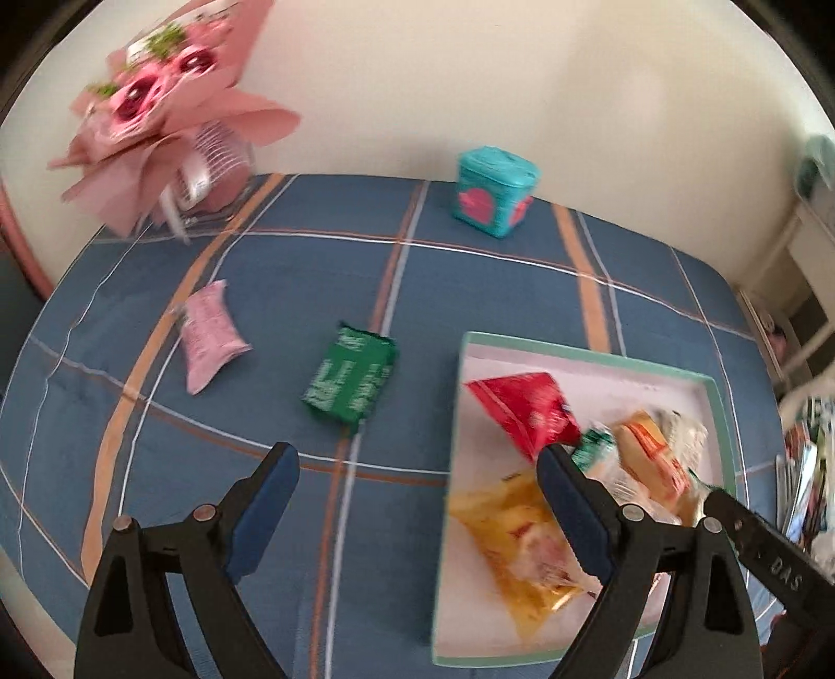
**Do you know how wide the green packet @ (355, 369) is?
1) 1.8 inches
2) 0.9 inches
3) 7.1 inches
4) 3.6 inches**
1)

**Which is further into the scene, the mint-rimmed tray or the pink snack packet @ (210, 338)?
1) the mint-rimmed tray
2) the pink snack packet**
2)

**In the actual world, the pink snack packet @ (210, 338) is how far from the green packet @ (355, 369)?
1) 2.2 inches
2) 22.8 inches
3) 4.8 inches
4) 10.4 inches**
3)

